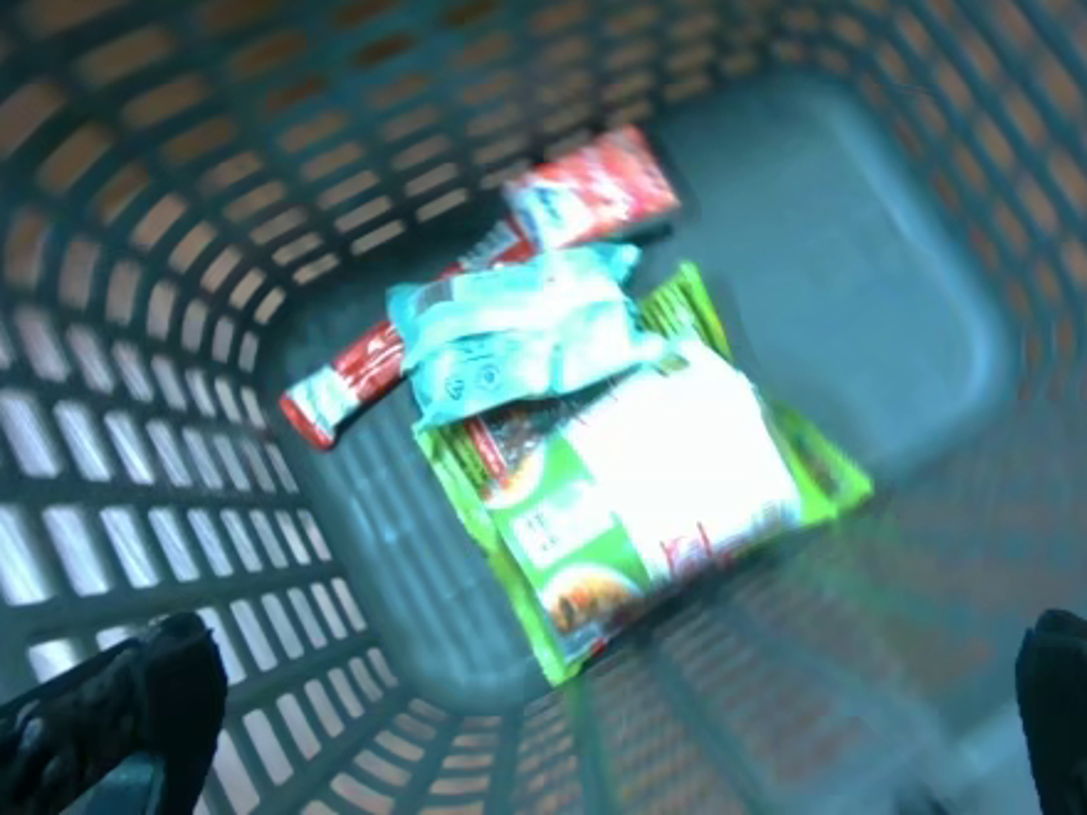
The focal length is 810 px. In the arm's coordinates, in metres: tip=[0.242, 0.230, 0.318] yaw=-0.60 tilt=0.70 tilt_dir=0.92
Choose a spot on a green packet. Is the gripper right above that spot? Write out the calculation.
Green packet: pixel (608, 517)
Where the gripper would land: (594, 598)
Gap right in the picture ≈ 0.006 m
Gap up in the picture ≈ 0.031 m
Picture right, in the arm's axes = (cos(yaw), sin(yaw)) = (cos(-0.60), sin(-0.60)) = (0.825, -0.565)
Picture up, in the arm's axes = (-sin(yaw), cos(yaw)) = (0.565, 0.825)
Move = gap right * picture right + gap up * picture up = 0.006 * (0.825, -0.565) + 0.031 * (0.565, 0.825) = (0.022, 0.022) m
Goal = tip + move = (0.242, 0.230) + (0.022, 0.022) = (0.264, 0.252) m
Distance to move = sqrt(0.022^2 + 0.022^2) = 0.031 m
Lined up (within 0.02 m)? 0.031 >= 0.02, so no
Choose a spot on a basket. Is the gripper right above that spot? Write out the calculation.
Basket: pixel (1031, 139)
Where the gripper would land: (594, 598)
Gap right in the picture ≈ 0.192 m
Gap up in the picture ≈ 0.198 m
Picture right, in the arm's axes = (cos(yaw), sin(yaw)) = (cos(-0.60), sin(-0.60)) = (0.825, -0.565)
Picture up, in the arm's axes = (-sin(yaw), cos(yaw)) = (0.565, 0.825)
Move = gap right * picture right + gap up * picture up = 0.192 * (0.825, -0.565) + 0.198 * (0.565, 0.825) = (0.270, 0.055) m
Goal = tip + move = (0.242, 0.230) + (0.270, 0.055) = (0.512, 0.285) m
Distance to move = sqrt(0.270^2 + 0.055^2) = 0.276 m
Lined up (within 0.02 m)? 0.276 >= 0.02, so no
